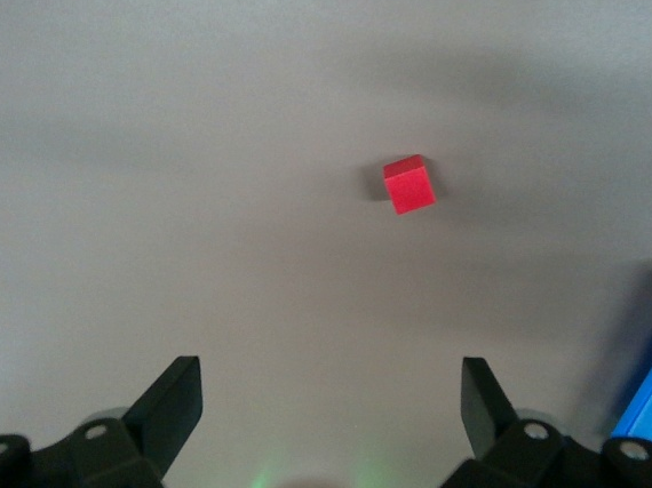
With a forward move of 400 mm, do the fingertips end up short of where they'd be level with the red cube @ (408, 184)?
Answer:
Nope.
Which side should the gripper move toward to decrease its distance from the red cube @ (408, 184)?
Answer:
right
